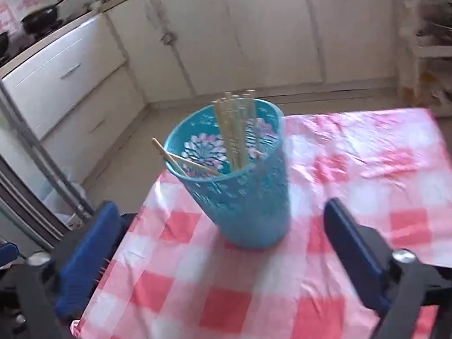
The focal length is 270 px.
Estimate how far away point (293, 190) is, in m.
0.360
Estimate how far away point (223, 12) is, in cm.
122.2
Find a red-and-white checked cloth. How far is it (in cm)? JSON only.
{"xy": [188, 318], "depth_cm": 25.1}
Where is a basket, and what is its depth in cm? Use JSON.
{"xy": [246, 203], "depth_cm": 23.8}
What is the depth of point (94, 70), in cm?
130.6
